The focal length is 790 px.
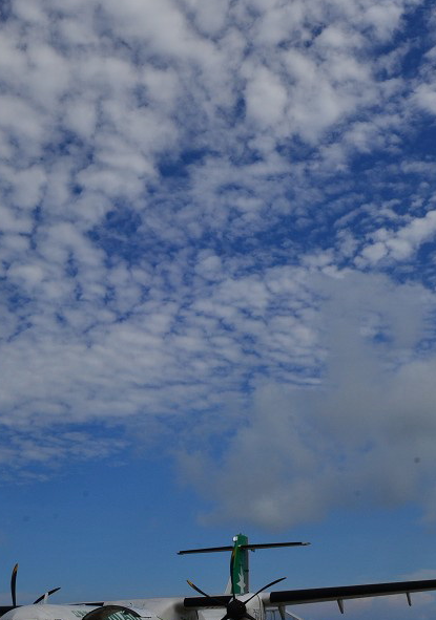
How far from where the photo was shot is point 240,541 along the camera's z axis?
33731 millimetres

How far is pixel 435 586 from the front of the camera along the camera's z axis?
25.5 m

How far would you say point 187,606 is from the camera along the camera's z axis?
2648 cm

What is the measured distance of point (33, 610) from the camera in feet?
62.9

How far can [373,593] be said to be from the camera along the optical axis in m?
26.0

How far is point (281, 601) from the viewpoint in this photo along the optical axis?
1099 inches

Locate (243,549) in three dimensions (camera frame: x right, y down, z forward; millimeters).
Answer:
(1046, 10274, 33578)

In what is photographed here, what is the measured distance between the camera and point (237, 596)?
28.5m

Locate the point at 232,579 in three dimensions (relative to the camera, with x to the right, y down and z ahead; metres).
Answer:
(0.56, 10.74, 31.15)

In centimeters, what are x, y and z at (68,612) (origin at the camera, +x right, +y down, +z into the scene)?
(-388, 793, 2032)

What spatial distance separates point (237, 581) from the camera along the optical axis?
3193 centimetres

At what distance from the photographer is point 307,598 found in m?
27.3
